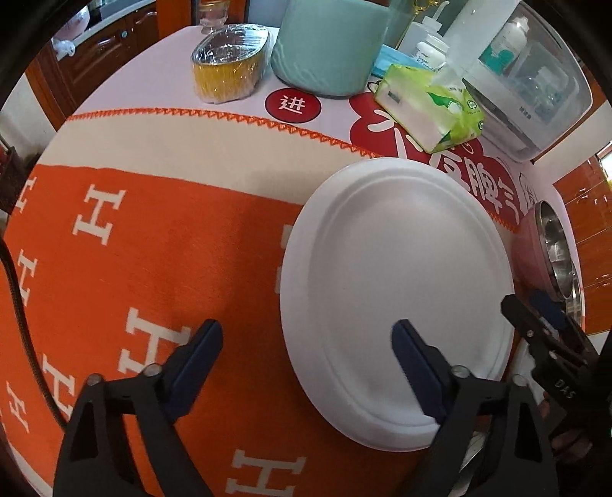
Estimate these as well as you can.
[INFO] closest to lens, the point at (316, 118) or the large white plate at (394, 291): the large white plate at (394, 291)
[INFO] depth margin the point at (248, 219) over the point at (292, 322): 3 centimetres
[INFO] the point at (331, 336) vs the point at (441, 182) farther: the point at (441, 182)
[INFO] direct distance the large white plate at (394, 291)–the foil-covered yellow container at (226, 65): 23 centimetres
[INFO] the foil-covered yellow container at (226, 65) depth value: 14 centimetres
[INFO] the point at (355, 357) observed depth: 14 centimetres
